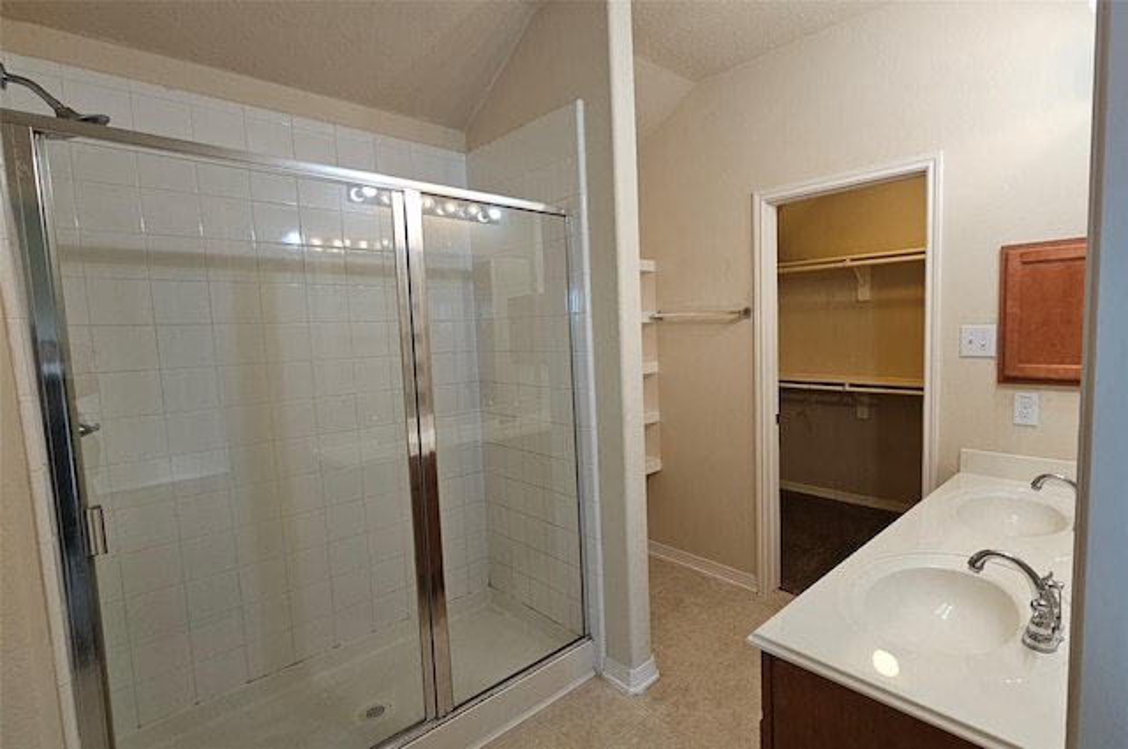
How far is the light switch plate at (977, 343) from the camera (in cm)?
201.6
